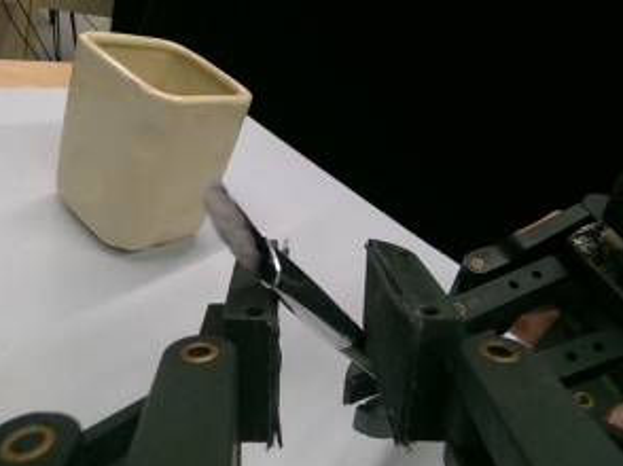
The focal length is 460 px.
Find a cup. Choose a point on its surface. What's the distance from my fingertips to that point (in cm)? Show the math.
Where the fingertips would meet: at (317, 280), depth ≈ 11.2 cm
Cup: at (145, 136), depth ≈ 23.2 cm
Forward = object depth - fingertip depth = 23.2 - 11.2 = 12.0 cm
Right of the fingertips ≈ -7.6 cm
Down from the fingertips ≈ -6.6 cm
Straight-line distance = √(forward² + right² + down²) = √(12.0² + (-7.6)² + (-6.6)²) = 15.7 cm
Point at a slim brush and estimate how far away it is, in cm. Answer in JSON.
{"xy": [282, 280], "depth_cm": 9.0}
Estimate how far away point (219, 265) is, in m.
0.31
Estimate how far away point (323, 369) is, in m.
0.28
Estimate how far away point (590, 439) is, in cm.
5.7
